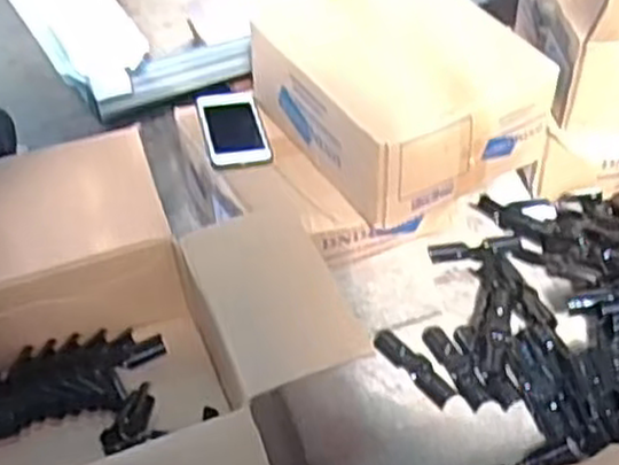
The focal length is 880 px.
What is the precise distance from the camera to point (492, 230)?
48.10 inches

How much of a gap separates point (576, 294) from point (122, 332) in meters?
0.56

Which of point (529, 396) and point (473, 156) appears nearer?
point (529, 396)

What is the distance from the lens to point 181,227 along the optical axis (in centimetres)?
129.0

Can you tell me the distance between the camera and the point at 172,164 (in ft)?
4.35

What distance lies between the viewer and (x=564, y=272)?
1.12 m

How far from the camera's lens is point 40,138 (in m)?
1.49

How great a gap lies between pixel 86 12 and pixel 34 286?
0.46 metres

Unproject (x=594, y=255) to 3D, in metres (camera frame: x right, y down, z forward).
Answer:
(0.368, 0.029, 1.114)

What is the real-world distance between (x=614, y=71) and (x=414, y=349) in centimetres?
43.1

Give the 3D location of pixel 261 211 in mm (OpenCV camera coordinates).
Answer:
(-56, -24, 1081)

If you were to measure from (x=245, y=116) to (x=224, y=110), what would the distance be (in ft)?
0.10

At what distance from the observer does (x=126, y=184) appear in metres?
1.05

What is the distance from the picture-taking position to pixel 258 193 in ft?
3.63

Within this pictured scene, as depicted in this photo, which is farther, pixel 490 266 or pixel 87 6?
pixel 87 6

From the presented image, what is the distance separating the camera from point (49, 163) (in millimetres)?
1055

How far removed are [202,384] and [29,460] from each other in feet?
0.67

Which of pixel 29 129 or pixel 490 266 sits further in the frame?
pixel 29 129

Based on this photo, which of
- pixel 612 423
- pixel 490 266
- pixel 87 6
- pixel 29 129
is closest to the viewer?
pixel 612 423

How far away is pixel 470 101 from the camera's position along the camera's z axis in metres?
1.03

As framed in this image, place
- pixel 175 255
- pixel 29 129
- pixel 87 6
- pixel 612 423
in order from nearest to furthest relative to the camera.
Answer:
pixel 612 423 < pixel 175 255 < pixel 87 6 < pixel 29 129

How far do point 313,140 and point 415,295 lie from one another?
0.24 m

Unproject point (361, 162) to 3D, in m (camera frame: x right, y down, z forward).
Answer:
(0.062, -0.081, 1.039)
